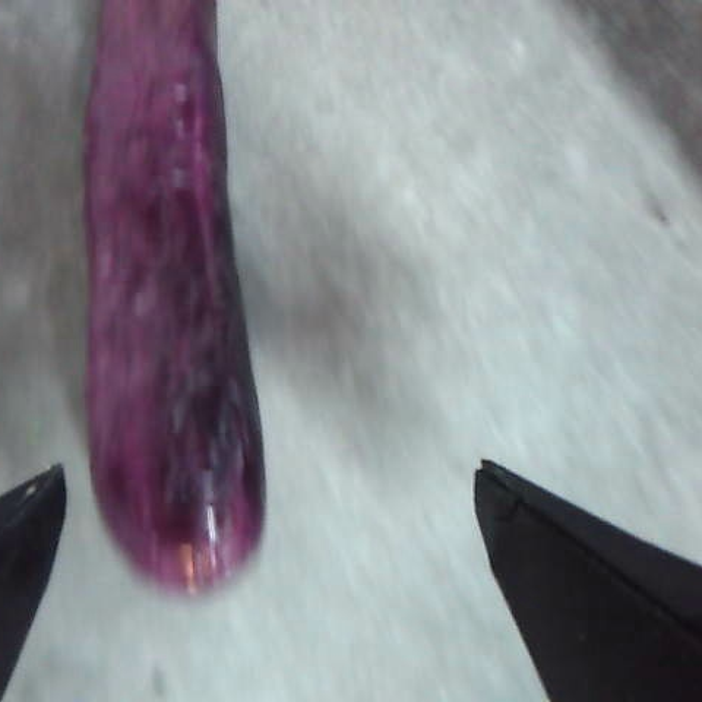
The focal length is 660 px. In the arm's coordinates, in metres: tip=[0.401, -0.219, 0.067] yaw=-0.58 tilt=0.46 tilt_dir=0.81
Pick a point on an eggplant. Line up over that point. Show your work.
Eggplant: pixel (170, 395)
Where the gripper would land: (263, 476)
Error right in the picture ≈ -0.021 m
Error up in the picture ≈ 0.019 m
Picture right, in the arm's axes = (cos(yaw), sin(yaw)) = (cos(-0.58), sin(-0.58)) = (0.836, -0.548)
Picture up, in the arm's axes = (-sin(yaw), cos(yaw)) = (0.548, 0.836)
Move = error right · picture right + error up · picture up = -0.021 · (0.836, -0.548) + 0.019 · (0.548, 0.836) = (-0.007, 0.027) m
New position = tip + move = (0.401, -0.219) + (-0.007, 0.027) = (0.394, -0.192) m
Distance to move = √((-0.007)² + 0.027²) = 0.028 m
Lined up before moving (within 0.02 m)? 0.028 ≥ 0.02, so no
